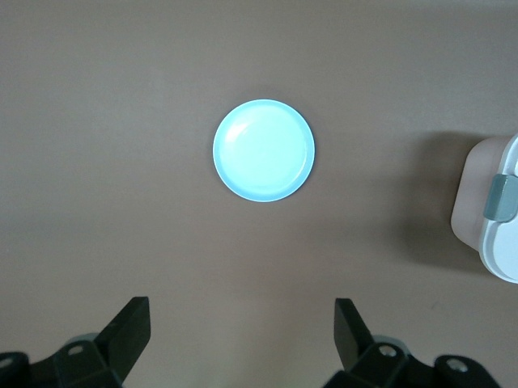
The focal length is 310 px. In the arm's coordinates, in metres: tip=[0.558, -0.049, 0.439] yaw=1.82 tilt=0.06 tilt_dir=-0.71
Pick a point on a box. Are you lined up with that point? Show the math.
Box: pixel (500, 251)
Going straight down, the gripper lands at: (268, 202)
Gap right in the picture ≈ 0.333 m
Gap up in the picture ≈ -0.055 m
Picture right, in the arm's axes = (cos(yaw), sin(yaw)) = (cos(1.82), sin(1.82)) = (-0.247, 0.969)
Picture up, in the arm's axes = (-sin(yaw), cos(yaw)) = (-0.969, -0.247)
Move = gap right × picture right + gap up × picture up = 0.333 × (-0.247, 0.969) + (-0.055) × (-0.969, -0.247) = (-0.029, 0.336) m
Goal = tip + move = (0.558, -0.049) + (-0.029, 0.336) = (0.529, 0.287) m
Length of the move = √((-0.029)² + 0.336²) = 0.337 m
Lined up (within 0.02 m)? 0.337 ≥ 0.02, so no
